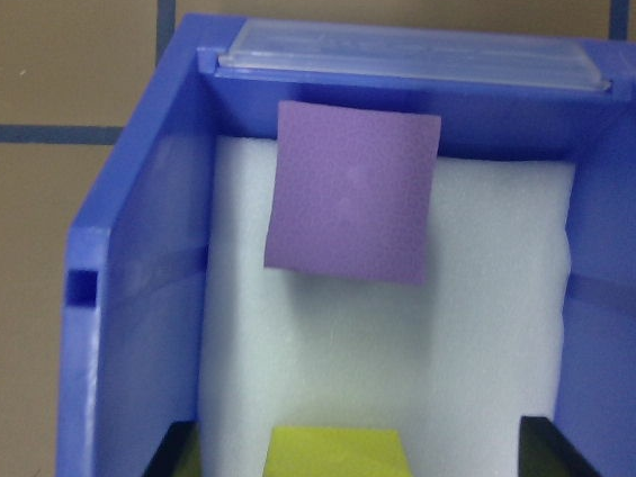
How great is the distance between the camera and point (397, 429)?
25.0cm

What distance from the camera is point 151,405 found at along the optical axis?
0.639 ft

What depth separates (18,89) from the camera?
283 mm

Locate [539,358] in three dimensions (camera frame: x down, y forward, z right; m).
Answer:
(0.057, 0.247, 0.105)

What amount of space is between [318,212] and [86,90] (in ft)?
0.558

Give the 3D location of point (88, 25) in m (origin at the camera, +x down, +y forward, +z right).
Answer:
(-0.115, 0.281, -0.124)

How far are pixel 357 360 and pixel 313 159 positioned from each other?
10.8 centimetres

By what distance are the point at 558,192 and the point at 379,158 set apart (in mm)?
105

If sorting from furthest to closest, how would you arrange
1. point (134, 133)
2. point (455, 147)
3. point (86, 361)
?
point (455, 147) > point (134, 133) > point (86, 361)

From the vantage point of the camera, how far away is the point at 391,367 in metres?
0.250

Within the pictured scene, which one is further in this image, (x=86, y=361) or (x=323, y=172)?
(x=323, y=172)

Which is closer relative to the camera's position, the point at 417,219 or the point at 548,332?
the point at 417,219

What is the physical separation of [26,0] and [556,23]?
0.929 ft

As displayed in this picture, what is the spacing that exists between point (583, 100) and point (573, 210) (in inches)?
2.15

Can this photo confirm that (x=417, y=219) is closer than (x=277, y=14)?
Yes

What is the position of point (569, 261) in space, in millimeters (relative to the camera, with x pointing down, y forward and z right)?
(11, 243, 117)

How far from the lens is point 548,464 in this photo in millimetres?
121

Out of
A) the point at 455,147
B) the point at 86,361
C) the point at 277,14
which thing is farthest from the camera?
the point at 277,14

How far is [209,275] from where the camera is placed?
0.820 ft

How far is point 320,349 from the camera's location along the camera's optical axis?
250 mm

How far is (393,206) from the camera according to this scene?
0.190 m

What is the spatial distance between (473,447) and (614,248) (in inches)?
4.45

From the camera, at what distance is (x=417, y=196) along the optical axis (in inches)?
7.50
